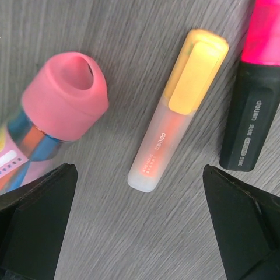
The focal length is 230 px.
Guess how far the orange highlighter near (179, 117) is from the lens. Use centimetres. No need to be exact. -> 14 centimetres
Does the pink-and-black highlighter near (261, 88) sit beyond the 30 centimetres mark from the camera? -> no
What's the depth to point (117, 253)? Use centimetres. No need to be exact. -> 24 centimetres
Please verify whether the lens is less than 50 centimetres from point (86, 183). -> yes
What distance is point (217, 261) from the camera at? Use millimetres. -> 224 millimetres
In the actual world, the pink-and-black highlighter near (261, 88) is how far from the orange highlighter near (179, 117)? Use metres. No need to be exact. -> 0.05 metres
